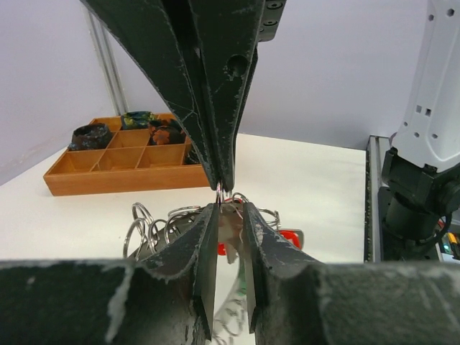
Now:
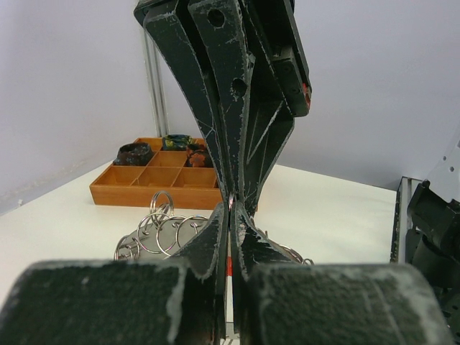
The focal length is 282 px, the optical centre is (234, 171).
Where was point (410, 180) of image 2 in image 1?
[377, 138]
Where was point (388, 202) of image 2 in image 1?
[358, 163]
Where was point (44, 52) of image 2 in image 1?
out of view
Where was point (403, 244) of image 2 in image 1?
[375, 201]
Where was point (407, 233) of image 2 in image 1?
[379, 191]
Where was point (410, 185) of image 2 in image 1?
[378, 144]
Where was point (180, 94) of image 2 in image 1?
[135, 67]
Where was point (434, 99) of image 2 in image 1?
[398, 54]
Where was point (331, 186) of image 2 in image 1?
[302, 151]
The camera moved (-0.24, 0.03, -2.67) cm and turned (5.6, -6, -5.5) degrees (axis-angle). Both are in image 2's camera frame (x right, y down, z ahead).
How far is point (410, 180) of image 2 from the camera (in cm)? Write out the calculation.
Match in image 1: (377, 138)
Lens distortion: small
Without the rotation = (377, 138) rotated by (-5.6, 6, 5.5) degrees = (417, 181)
Shift in x = 417 - 410 = 7 px, too small to triangulate
Depth ≈ 65.8 cm
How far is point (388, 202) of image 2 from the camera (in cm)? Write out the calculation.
Match in image 1: (358, 163)
Lens distortion: small
Without the rotation = (358, 163) rotated by (-5.6, 6, 5.5) degrees = (395, 205)
Shift in x = 395 - 388 = 7 px, too small to triangulate
Depth ≈ 58.4 cm
